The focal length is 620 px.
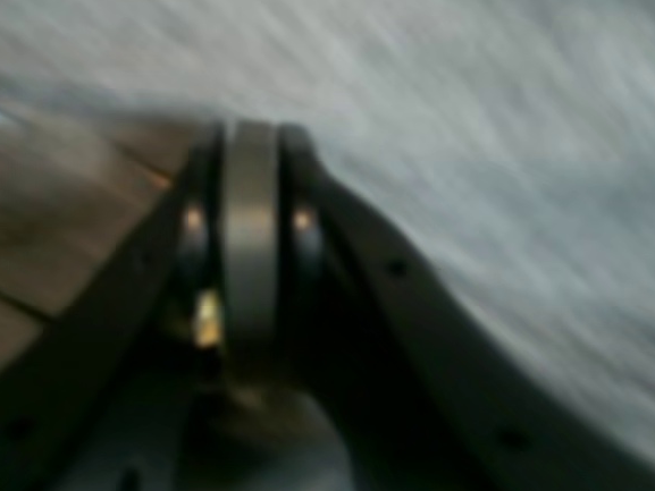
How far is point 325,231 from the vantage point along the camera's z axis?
8.7cm

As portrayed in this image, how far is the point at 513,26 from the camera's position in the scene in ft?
0.504

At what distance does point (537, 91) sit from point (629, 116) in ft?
0.078

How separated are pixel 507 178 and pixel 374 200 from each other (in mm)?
34

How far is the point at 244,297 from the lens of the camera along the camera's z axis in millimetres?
89

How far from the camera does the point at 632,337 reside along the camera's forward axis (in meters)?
0.165

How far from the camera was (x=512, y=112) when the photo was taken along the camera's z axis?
0.156 metres

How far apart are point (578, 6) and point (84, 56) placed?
0.391ft

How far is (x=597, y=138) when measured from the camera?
0.159 m

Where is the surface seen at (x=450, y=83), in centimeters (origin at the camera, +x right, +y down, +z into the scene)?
(2.9, -4.0, 15.3)

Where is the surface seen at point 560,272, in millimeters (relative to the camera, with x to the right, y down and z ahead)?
(57, 6, 161)

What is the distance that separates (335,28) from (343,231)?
0.265 ft

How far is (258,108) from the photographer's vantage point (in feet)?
0.474

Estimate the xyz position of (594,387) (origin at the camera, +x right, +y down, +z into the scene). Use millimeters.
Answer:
(65, 35, 164)

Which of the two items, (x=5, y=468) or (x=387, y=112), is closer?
(x=5, y=468)

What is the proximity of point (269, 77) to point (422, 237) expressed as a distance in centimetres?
5.4

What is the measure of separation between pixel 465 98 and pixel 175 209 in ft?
0.305

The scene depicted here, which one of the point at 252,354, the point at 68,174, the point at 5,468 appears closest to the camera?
the point at 5,468

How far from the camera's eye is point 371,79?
0.150 metres

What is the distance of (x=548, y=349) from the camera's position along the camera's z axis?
16.2 cm

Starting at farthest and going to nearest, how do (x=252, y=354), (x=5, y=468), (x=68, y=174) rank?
(x=68, y=174), (x=252, y=354), (x=5, y=468)

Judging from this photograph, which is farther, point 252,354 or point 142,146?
point 142,146

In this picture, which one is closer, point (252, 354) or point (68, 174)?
point (252, 354)
